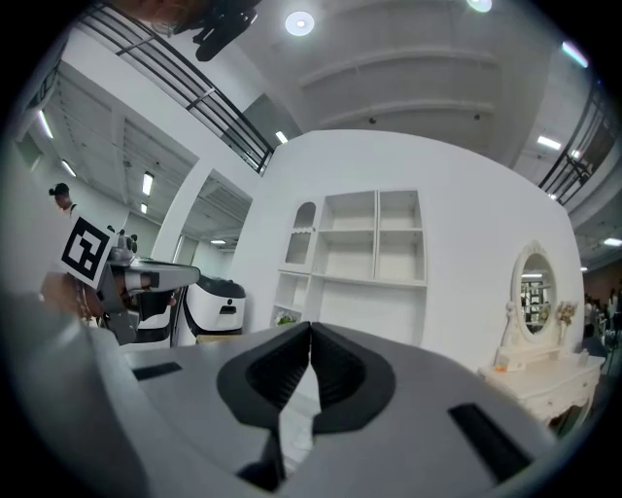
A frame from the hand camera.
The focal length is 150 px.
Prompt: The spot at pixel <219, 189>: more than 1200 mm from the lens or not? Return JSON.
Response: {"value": true}

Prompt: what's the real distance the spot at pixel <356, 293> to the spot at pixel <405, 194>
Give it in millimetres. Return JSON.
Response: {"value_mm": 784}

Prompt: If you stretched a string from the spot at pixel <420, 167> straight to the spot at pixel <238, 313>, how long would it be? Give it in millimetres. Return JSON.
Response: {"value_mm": 2134}

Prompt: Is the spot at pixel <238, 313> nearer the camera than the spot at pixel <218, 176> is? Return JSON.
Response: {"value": true}

